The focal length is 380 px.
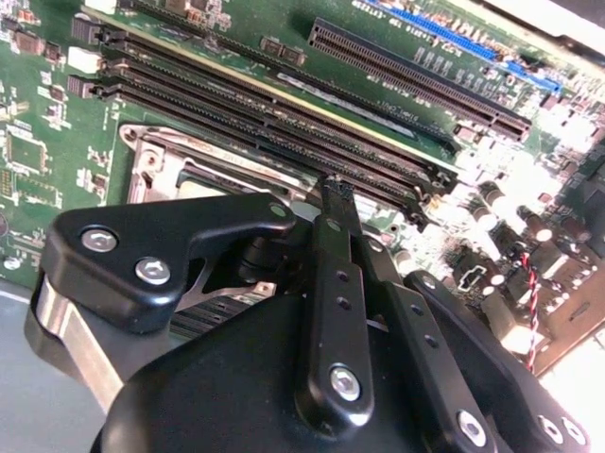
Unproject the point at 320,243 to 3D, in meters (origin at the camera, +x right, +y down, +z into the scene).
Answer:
(0.005, 0.005, 0.107)

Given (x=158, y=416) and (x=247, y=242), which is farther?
(x=247, y=242)

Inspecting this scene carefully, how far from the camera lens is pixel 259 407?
60 millimetres

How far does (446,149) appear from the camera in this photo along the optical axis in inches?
5.61

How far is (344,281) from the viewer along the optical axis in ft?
0.295

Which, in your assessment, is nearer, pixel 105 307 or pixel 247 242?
pixel 105 307

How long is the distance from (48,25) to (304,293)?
0.145 meters

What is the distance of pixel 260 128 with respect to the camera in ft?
0.504

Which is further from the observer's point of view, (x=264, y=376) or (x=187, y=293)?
(x=187, y=293)

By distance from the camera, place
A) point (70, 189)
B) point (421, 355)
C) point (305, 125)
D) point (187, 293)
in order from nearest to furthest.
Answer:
point (421, 355), point (187, 293), point (305, 125), point (70, 189)

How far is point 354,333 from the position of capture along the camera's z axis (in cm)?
7.5

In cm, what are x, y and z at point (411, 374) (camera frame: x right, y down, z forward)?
(2.2, 3.0, 7.5)

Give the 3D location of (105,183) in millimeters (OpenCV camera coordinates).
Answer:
(-93, -19, 176)

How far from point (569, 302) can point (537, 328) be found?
18mm

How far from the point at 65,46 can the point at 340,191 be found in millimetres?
123

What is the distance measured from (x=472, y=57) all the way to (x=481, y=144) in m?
0.035

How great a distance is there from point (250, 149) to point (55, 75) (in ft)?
0.278

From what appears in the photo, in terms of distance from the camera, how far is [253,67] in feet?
0.423

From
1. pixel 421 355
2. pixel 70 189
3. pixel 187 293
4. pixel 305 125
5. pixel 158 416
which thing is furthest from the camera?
pixel 70 189

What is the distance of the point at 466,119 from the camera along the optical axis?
0.486ft

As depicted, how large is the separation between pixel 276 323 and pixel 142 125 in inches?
4.75

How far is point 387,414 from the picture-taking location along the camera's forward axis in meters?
0.068

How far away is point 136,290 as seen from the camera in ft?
0.220
